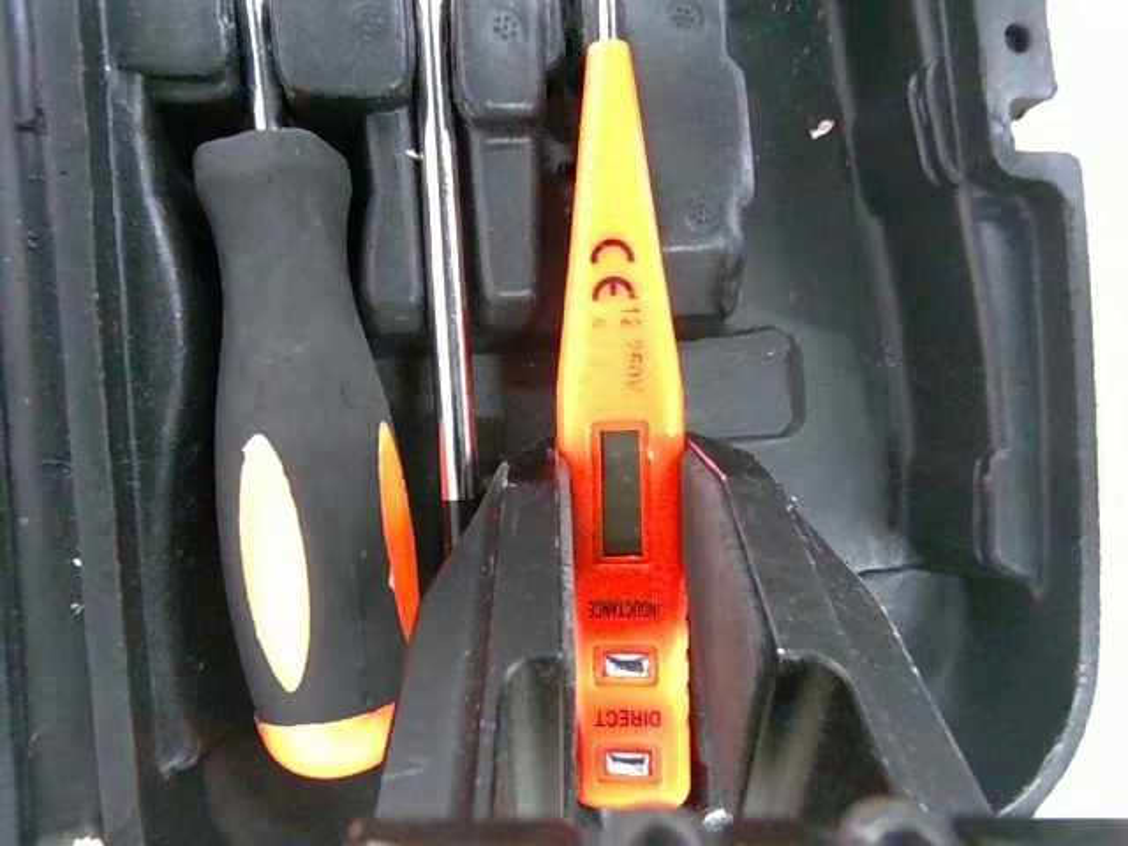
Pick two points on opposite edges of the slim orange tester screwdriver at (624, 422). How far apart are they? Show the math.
Physical size ≈ 1.6 cm
Opposite edges: (557, 425), (684, 421)
Size in pixels = √((684 - 557)² + (425 - 421)²) = 127 px
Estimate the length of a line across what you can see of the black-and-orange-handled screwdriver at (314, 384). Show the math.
Physical size ≈ 2.0 cm
Opposite edges: (220, 398), (377, 376)
Size in pixels = √((377 - 220)² + (398 - 376)²) = 159 px
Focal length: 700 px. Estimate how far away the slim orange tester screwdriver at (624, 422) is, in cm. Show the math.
Distance from the camera = focal length × physical size / size in pixels = 700 × 1.6 / 127 = 8.8 cm
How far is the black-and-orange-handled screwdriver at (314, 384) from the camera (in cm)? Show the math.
Distance from the camera = focal length × physical size / size in pixels = 700 × 2.0 / 159 = 8.8 cm
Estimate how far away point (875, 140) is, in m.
0.12
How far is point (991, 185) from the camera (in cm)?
10.6
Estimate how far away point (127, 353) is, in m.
0.08
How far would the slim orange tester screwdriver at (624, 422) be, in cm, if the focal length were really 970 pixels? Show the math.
Distance from the camera = focal length × physical size / size in pixels = 970 × 1.6 / 127 = 12.2 cm
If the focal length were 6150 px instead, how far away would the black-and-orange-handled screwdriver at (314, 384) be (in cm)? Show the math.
Distance from the camera = focal length × physical size / size in pixels = 6150 × 2.0 / 159 = 77.4 cm
